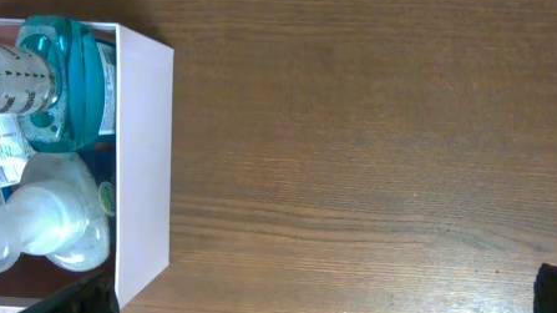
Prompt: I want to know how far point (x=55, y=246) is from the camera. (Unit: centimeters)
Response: Its depth is about 23.7 cm.

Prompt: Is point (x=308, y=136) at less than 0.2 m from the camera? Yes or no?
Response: no

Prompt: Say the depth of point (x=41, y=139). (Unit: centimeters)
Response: I'd say 22.8 cm.

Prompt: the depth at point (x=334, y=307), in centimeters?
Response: Looks like 35.7 cm.

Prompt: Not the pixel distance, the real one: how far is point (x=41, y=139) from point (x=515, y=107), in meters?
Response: About 0.341 m apart.

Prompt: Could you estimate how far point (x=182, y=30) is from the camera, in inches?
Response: Approximately 13.8 in.

